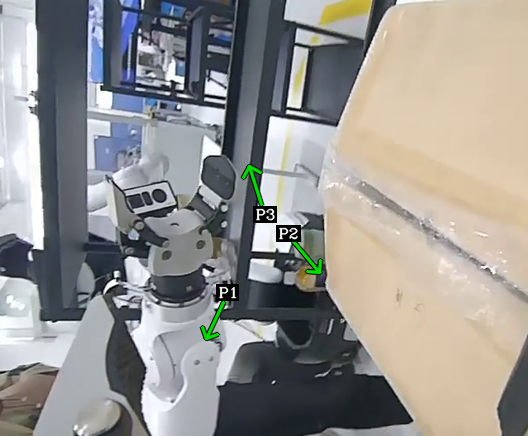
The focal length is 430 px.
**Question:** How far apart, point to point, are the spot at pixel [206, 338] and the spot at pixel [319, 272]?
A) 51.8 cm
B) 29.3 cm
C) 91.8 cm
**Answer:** A

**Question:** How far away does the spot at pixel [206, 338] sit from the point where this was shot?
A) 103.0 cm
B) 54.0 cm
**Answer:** B

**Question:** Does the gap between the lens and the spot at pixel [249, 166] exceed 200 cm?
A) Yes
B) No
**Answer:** B

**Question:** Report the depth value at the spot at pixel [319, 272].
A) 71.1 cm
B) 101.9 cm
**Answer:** B

